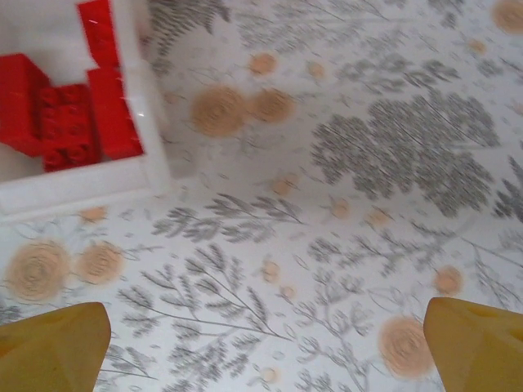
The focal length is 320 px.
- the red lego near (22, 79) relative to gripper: 16 centimetres to the left, 5 centimetres up, 16 centimetres forward
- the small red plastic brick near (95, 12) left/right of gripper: Left
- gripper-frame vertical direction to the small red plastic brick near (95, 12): Up
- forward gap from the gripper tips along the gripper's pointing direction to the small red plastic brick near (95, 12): 21 centimetres
